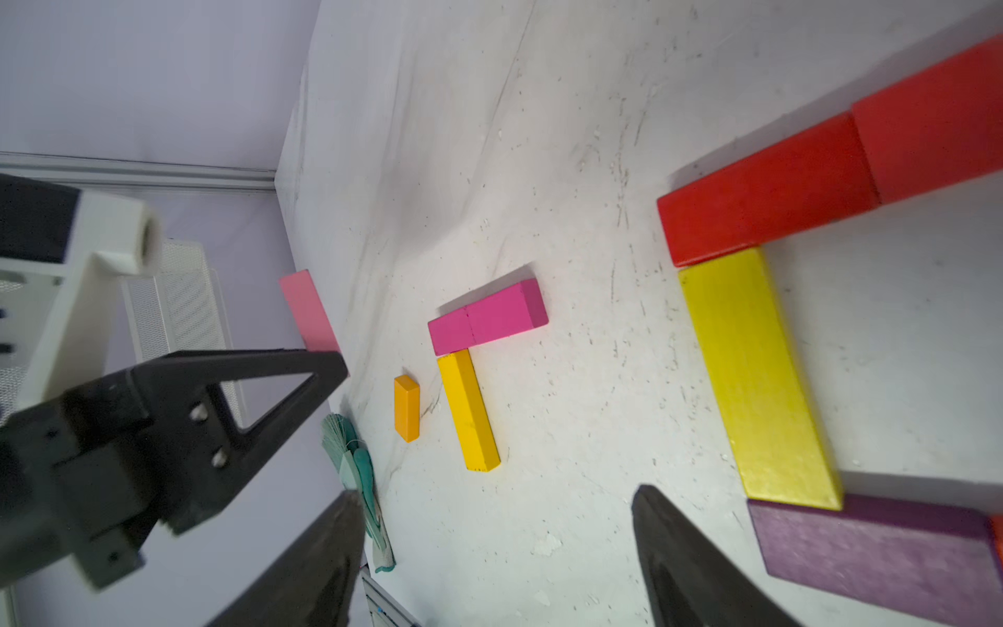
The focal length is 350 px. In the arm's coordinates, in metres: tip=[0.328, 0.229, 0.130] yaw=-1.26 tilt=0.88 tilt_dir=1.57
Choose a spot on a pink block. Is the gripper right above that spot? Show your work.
Pink block: pixel (298, 283)
Going straight down, the gripper lands at: (681, 382)
Error right in the image: about -0.169 m
Error up in the image: about 0.036 m
Image right, in the arm's axes = (cos(yaw), sin(yaw)) = (cos(-1.26), sin(-1.26)) = (0.306, -0.952)
Image up, in the arm's axes = (-sin(yaw), cos(yaw)) = (0.952, 0.306)
Move = error right * image right + error up * image up = -0.169 * (0.306, -0.952) + 0.036 * (0.952, 0.306) = (-0.017, 0.172) m
Goal = tip + move = (0.328, 0.229) + (-0.017, 0.172) = (0.311, 0.401) m
Length of the move = sqrt((-0.017)^2 + 0.172^2) = 0.173 m
Lined up (within 0.02 m)? 0.173 >= 0.02, so no
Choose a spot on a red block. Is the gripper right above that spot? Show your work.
Red block: pixel (802, 184)
Going straight down, the gripper lands at: (681, 382)
Error right in the image: about 0.035 m
Error up in the image: about 0.082 m
Image right, in the arm's axes = (cos(yaw), sin(yaw)) = (cos(-1.26), sin(-1.26)) = (0.306, -0.952)
Image up, in the arm's axes = (-sin(yaw), cos(yaw)) = (0.952, 0.306)
Move = error right * image right + error up * image up = 0.035 * (0.306, -0.952) + 0.082 * (0.952, 0.306) = (0.089, -0.008) m
Goal = tip + move = (0.328, 0.229) + (0.089, -0.008) = (0.417, 0.221) m
Length of the move = sqrt(0.089^2 + (-0.008)^2) = 0.089 m
Lined up (within 0.02 m)? 0.089 >= 0.02, so no
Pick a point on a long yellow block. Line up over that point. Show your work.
Long yellow block: pixel (405, 388)
Going straight down, the gripper lands at: (681, 382)
Error right in the image: about -0.260 m
Error up in the image: about -0.090 m
Image right, in the arm's axes = (cos(yaw), sin(yaw)) = (cos(-1.26), sin(-1.26)) = (0.306, -0.952)
Image up, in the arm's axes = (-sin(yaw), cos(yaw)) = (0.952, 0.306)
Move = error right * image right + error up * image up = -0.260 * (0.306, -0.952) + (-0.090) * (0.952, 0.306) = (-0.165, 0.220) m
Goal = tip + move = (0.328, 0.229) + (-0.165, 0.220) = (0.163, 0.449) m
Length of the move = sqrt((-0.165)^2 + 0.220^2) = 0.275 m
Lined up already (within 0.02 m)? 0.275 >= 0.02, so no
